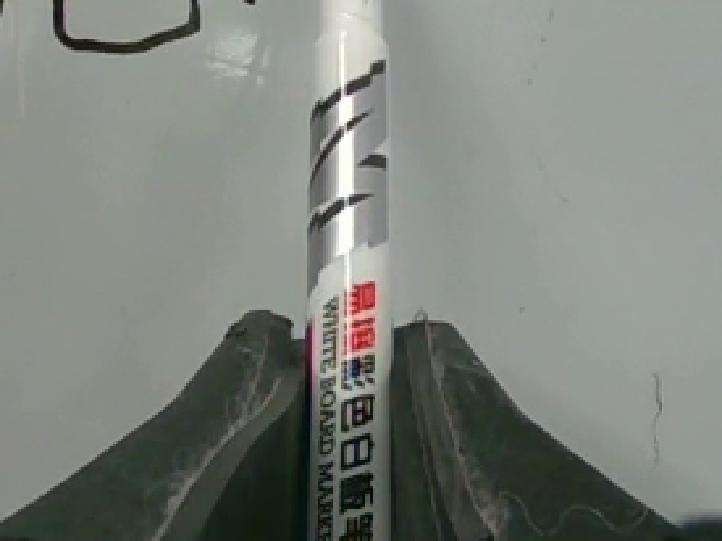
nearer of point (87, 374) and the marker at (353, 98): the marker at (353, 98)
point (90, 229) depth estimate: 19.6 cm
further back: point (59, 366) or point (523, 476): point (59, 366)
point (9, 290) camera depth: 20.5 cm
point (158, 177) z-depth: 18.9 cm
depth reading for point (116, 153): 18.8 cm
